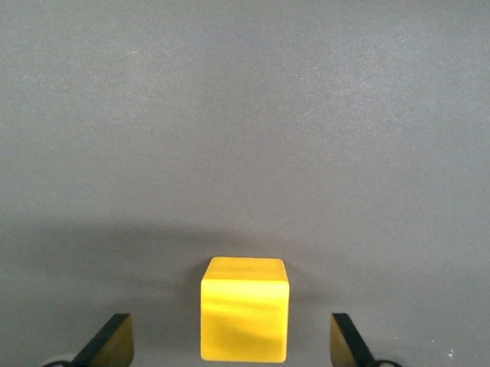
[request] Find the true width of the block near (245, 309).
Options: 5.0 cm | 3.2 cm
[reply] 5.0 cm
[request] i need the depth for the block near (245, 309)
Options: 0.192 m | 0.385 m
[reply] 0.192 m
